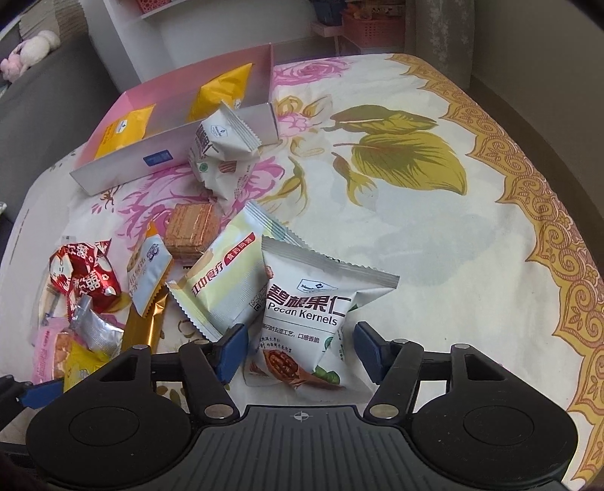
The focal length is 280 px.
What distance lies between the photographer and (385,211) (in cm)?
20.1

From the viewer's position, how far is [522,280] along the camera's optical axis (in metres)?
0.159

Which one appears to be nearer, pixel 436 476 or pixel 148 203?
pixel 436 476

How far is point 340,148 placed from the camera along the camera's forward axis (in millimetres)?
239

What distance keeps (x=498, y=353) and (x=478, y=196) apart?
12.9 cm

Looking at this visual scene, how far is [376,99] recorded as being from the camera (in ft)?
0.889

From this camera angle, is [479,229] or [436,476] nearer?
[436,476]

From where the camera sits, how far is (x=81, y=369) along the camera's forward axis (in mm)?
148

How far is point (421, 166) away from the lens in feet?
0.720

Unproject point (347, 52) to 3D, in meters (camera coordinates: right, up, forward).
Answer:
(0.172, 0.810, 0.864)

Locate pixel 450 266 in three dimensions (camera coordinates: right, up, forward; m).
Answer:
(0.100, -0.004, 0.173)

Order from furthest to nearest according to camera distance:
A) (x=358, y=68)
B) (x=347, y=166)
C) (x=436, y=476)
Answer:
(x=358, y=68), (x=347, y=166), (x=436, y=476)

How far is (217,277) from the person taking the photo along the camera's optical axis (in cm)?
17.0

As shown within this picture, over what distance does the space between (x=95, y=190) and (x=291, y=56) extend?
112.9cm

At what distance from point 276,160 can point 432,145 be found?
0.147 metres

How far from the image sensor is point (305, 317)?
0.386ft

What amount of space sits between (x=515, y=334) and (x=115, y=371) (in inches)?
8.40

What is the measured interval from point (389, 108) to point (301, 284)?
0.792 ft

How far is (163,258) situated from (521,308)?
0.245 metres

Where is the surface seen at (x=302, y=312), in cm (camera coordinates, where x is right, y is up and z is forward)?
(0.0, -2.2, 11.9)

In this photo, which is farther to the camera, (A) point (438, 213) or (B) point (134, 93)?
(B) point (134, 93)

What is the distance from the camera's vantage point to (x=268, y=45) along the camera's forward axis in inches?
12.00

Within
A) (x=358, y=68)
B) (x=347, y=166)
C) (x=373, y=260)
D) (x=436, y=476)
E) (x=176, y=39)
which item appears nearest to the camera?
(x=436, y=476)
